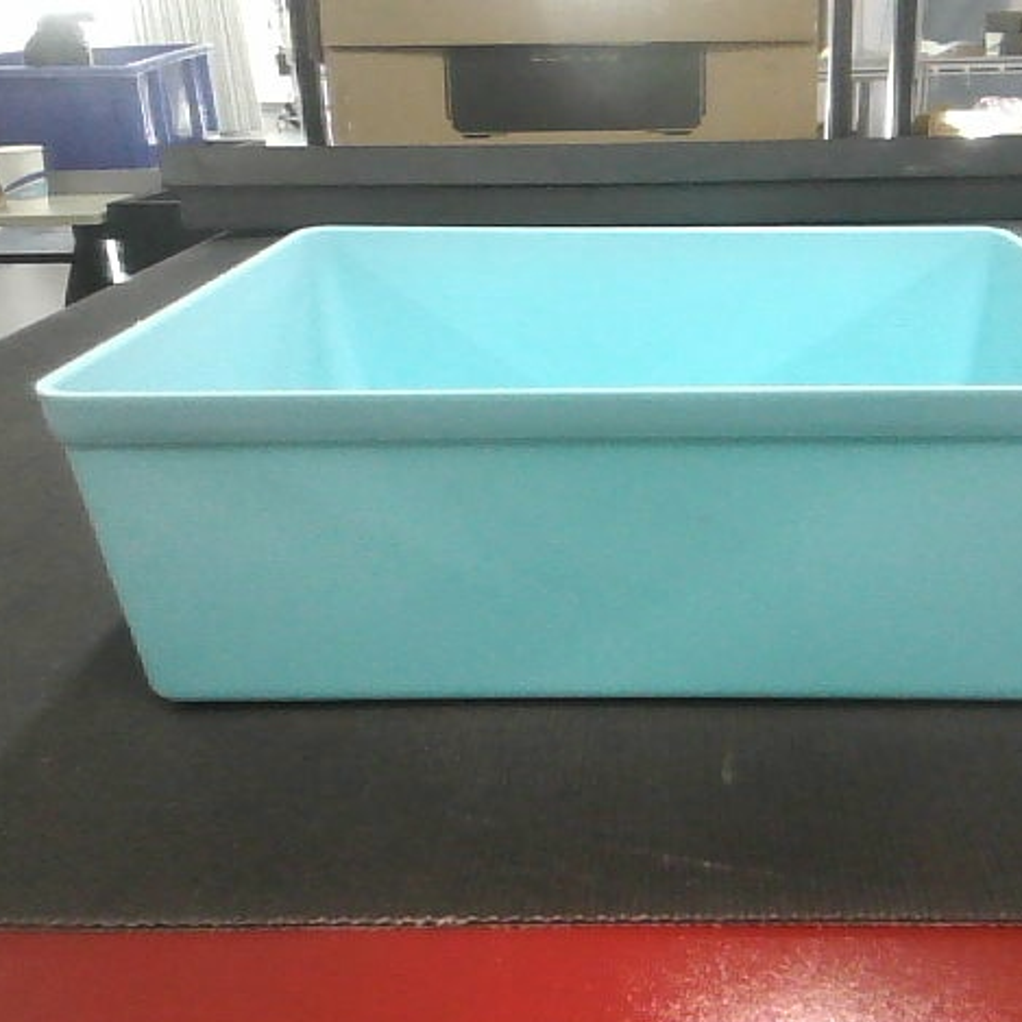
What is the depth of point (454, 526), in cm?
29.6
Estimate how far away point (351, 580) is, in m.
0.302
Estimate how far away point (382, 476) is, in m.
0.287
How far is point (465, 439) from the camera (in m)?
0.281
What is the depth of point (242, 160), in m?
1.064
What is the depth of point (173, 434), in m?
0.280
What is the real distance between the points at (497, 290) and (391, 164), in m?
0.640
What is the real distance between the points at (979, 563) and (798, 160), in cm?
83.0
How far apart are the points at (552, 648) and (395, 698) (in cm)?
5.0
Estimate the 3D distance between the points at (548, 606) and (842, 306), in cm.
25.7
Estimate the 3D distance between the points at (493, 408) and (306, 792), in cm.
11.6
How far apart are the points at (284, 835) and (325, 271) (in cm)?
30.1
